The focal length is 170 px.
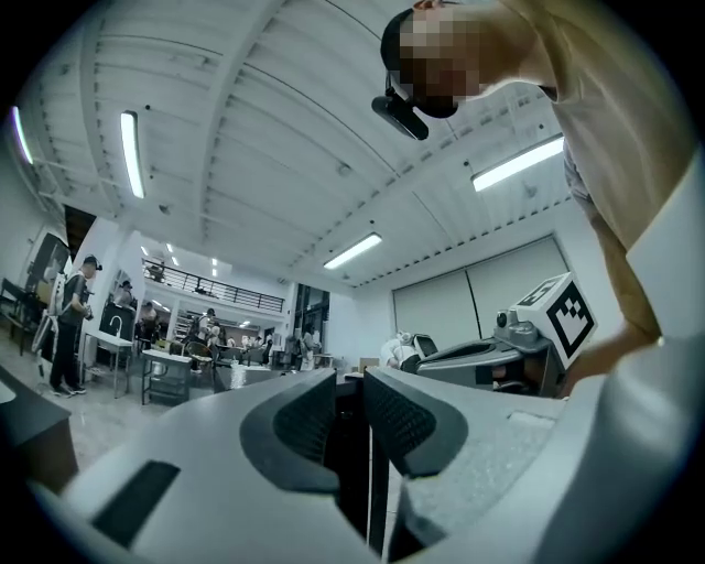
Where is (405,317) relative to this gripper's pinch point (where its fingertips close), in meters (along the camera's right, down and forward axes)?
(1.188, 0.717, 3.480)

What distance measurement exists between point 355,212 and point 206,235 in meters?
2.626

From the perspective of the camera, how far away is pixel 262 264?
10.267 feet

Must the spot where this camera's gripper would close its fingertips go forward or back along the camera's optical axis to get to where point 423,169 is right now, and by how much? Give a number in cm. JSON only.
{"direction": "forward", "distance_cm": 131.5}

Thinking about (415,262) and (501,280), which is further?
(415,262)

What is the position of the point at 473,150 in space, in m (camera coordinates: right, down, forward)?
(1.140, -1.262, 1.114)

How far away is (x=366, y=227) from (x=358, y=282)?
2.082 m

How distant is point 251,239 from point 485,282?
14.001 ft

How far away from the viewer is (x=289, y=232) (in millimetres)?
2502

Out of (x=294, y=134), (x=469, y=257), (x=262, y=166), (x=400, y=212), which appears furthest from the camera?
(x=469, y=257)

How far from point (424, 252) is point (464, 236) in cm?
79.9

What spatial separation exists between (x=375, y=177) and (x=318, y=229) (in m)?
1.160

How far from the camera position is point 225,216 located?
202.3 centimetres

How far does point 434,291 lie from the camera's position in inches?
128.41

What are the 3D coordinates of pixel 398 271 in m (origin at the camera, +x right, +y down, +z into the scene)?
(1.061, -0.278, 3.776)

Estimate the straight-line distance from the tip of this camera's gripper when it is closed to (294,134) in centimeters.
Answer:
185.4

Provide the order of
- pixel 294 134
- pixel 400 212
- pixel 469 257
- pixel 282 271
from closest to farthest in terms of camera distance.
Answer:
pixel 294 134, pixel 400 212, pixel 469 257, pixel 282 271

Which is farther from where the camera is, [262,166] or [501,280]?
[501,280]

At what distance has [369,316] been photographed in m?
4.138

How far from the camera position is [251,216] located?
209.8cm

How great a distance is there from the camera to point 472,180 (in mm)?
1225

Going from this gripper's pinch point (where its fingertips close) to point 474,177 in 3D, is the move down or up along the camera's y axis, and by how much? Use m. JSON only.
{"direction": "up", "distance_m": 1.043}

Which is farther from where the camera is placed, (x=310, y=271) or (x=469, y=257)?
(x=310, y=271)

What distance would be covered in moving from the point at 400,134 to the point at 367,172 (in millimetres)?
513

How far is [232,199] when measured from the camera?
1777 mm

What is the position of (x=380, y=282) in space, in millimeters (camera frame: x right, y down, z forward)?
(695, -23, 4072)

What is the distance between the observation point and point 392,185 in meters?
1.699
